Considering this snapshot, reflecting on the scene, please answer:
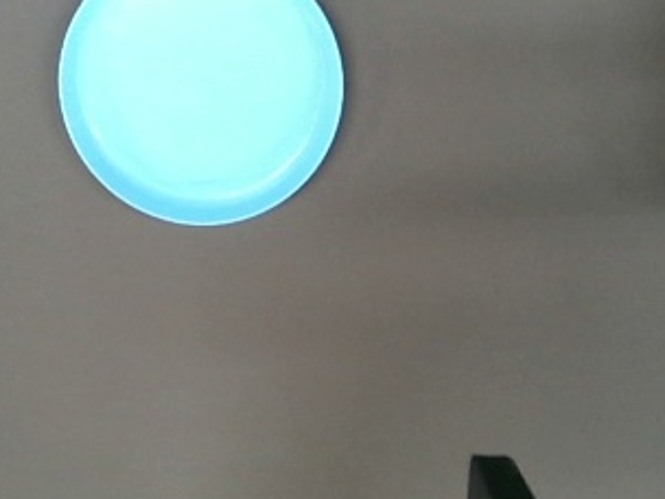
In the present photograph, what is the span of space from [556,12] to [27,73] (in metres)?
0.353

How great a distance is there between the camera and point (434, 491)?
668 millimetres

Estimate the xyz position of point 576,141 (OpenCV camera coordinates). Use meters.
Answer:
(0.164, -0.074, 0.582)

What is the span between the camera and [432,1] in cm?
54.7

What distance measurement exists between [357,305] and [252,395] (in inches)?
4.11

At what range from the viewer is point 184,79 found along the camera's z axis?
0.553 meters

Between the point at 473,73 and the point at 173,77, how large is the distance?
0.653ft

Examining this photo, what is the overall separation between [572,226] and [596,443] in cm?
17.3

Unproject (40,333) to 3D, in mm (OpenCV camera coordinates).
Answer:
(-214, 61, 612)

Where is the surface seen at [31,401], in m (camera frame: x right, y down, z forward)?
(-0.226, 0.114, 0.630)

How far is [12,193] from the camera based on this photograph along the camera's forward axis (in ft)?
1.891

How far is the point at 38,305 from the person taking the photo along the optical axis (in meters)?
0.605

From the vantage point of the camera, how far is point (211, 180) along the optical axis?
1.893ft

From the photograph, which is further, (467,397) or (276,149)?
(467,397)

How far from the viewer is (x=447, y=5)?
0.548m

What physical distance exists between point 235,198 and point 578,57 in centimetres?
24.7

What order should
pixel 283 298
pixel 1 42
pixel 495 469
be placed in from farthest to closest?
pixel 283 298 → pixel 1 42 → pixel 495 469

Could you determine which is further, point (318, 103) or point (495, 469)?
point (318, 103)

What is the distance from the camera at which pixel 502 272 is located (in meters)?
0.611

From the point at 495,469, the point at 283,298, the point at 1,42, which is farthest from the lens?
the point at 283,298

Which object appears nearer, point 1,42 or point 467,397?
point 1,42

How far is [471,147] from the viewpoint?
58.0cm

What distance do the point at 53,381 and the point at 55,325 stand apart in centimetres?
4.6
